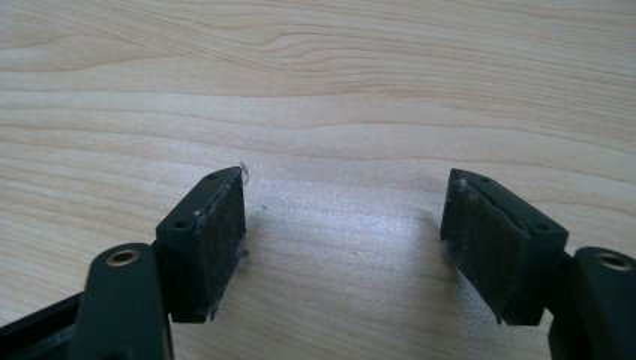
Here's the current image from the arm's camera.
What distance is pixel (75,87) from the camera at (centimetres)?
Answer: 13.3 cm.
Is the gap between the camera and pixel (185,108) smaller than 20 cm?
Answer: Yes.
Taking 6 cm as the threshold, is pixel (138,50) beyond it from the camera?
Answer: Yes.
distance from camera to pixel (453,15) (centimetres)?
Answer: 15.5 cm.
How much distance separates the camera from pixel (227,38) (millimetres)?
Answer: 147 mm.
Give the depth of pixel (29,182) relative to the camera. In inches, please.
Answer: 4.4 in.
